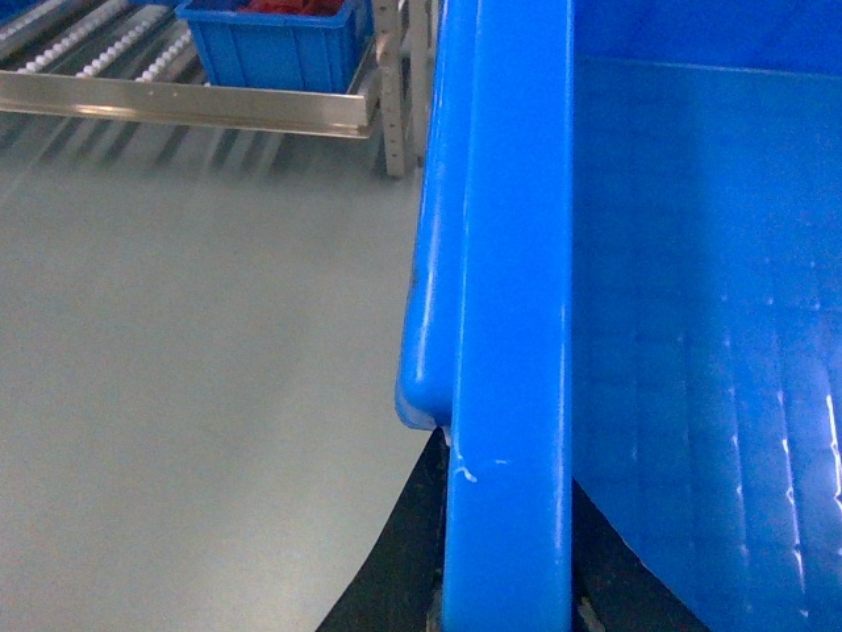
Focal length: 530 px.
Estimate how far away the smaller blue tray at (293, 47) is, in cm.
114.5
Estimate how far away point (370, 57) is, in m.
1.257
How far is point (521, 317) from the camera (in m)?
0.068
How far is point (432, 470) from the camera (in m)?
0.077
